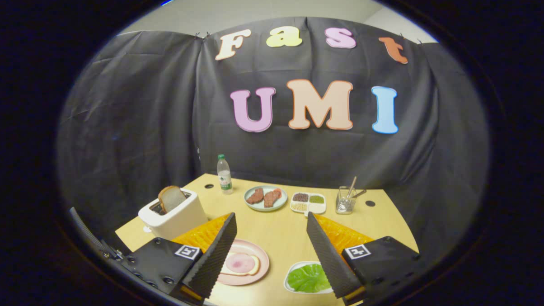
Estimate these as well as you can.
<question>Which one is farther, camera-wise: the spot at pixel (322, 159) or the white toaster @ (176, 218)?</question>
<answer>The spot at pixel (322, 159), I'd say.</answer>
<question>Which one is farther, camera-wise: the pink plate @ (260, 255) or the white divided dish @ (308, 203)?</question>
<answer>The white divided dish, I'd say.</answer>
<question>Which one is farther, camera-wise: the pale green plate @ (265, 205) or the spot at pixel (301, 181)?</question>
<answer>The spot at pixel (301, 181), I'd say.</answer>
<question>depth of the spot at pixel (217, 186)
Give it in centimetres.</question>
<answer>Estimated at 82.5 centimetres.</answer>
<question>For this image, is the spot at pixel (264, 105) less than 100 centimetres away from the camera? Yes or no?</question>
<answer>Yes</answer>
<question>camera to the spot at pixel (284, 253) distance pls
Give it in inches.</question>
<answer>It's 14.1 inches away.</answer>
